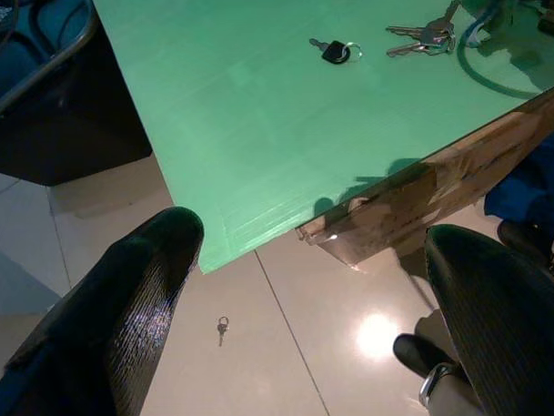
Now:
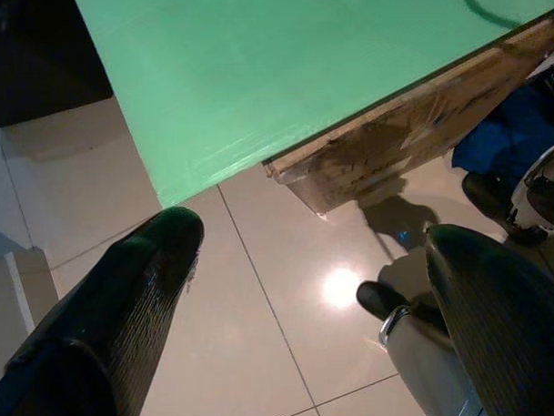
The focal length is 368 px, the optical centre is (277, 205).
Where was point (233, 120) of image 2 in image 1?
[266, 190]
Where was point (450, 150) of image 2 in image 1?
[481, 198]
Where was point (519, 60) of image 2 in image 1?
[541, 120]
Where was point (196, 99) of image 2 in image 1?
[232, 171]
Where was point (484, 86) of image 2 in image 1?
[508, 144]
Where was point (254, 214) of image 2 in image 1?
[285, 265]
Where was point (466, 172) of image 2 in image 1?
[500, 219]
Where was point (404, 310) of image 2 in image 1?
[444, 369]
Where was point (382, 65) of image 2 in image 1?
[405, 136]
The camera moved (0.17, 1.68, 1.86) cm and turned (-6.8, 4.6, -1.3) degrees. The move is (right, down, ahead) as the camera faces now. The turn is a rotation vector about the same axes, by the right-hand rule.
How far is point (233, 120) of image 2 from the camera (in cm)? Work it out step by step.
Match in image 1: (266, 190)
Lens distortion: small
Corrected for the turn = (266, 190) rotated by (6.8, -4.6, 1.3) degrees = (237, 145)
Disparity in y = 145 - 120 = 25 px
Pixels from centre = 145 - 205 = -60 px
Depth = (focal length * move down - pixels from centre * move ahead) / disparity = (368 * 1.68 - (-60) * 1.86) / 25 = (618.24 - (-111.6)) / 25 = 729.84 / 25 = 29.2 cm
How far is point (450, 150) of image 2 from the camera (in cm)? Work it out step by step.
Match in image 1: (481, 198)
Lens distortion: small
Corrected for the turn = (481, 198) rotated by (6.8, -4.6, 1.3) degrees = (446, 159)
Disparity in y = 159 - 150 = 9 px, too small to triangulate
Estimated depth ≈ 75.4 cm
